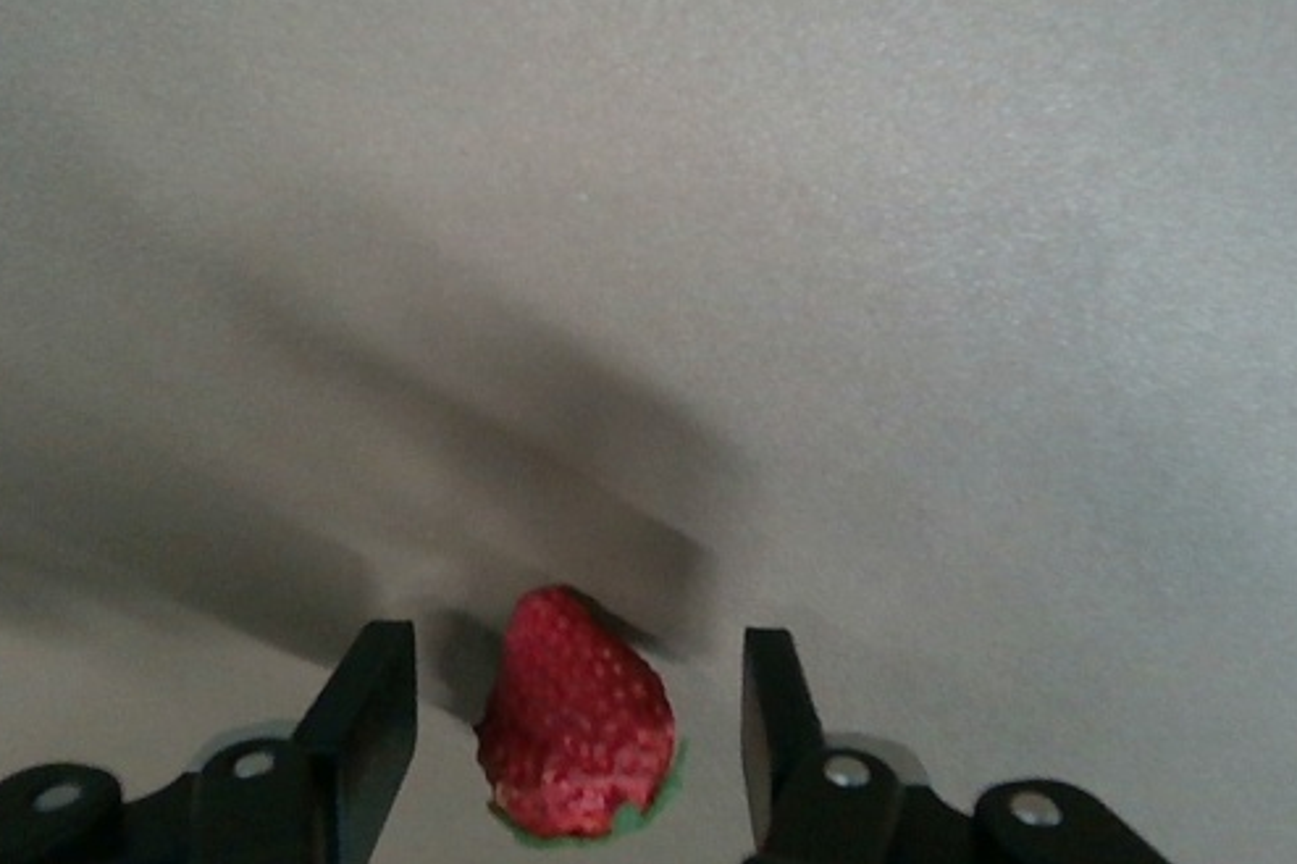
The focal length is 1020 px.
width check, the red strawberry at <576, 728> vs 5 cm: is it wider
no

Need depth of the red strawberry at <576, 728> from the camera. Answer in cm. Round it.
15 cm

